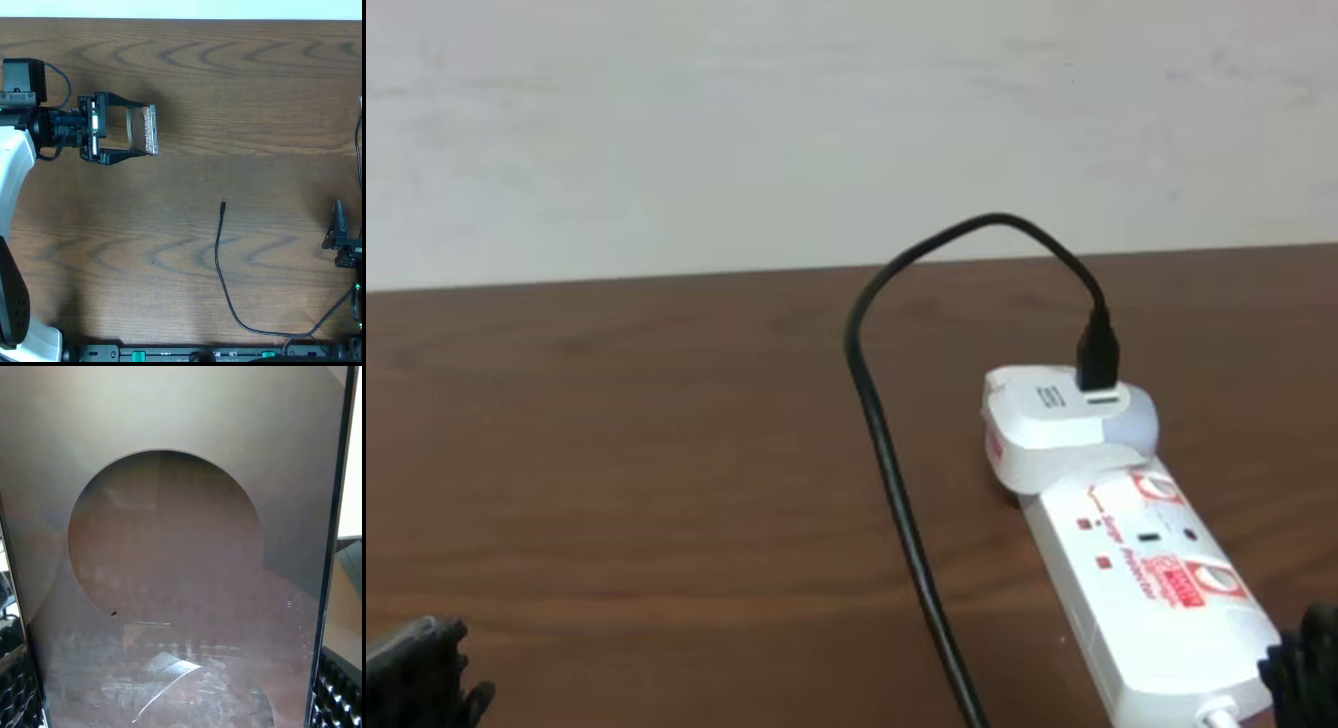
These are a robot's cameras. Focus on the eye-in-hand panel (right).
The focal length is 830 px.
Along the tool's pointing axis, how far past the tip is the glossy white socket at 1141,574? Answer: 176mm
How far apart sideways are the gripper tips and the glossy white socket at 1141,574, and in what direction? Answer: Right: 105mm
